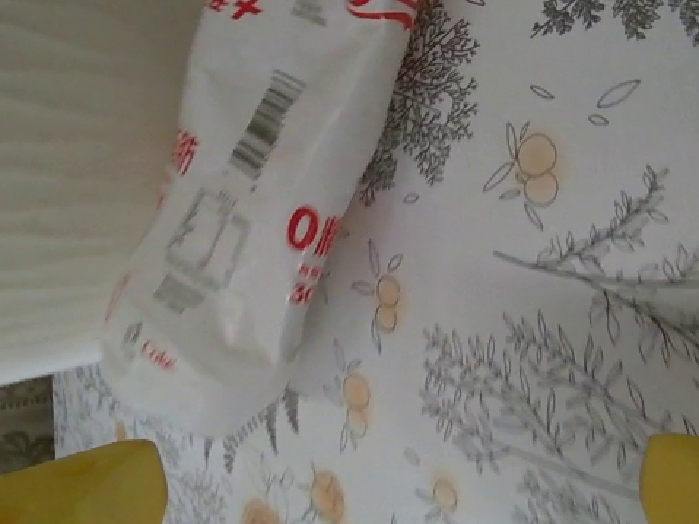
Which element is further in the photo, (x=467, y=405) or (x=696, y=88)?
(x=467, y=405)

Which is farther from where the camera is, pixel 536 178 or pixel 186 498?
pixel 186 498

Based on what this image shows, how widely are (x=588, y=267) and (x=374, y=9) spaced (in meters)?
0.08

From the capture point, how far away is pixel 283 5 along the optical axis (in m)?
0.16

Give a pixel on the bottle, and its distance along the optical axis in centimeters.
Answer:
(291, 148), 15.5 centimeters

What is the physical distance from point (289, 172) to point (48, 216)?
3.33 inches

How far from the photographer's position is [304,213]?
0.15m

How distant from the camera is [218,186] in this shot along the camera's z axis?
171mm

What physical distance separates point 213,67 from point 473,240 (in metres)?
0.09

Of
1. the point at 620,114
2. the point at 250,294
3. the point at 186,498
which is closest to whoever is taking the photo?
the point at 620,114

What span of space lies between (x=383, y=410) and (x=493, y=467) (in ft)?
0.14

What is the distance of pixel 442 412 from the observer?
154 mm

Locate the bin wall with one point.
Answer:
(28,118)

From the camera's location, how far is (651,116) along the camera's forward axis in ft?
0.34

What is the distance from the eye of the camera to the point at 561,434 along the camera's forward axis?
0.13 metres

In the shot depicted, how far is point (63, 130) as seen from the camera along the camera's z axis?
18.0cm

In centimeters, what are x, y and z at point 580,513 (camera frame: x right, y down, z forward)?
(5.1, 5.6, 12.3)

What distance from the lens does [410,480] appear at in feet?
0.54

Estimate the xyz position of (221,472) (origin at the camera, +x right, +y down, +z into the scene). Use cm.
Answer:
(-5.7, 9.4, 26.3)
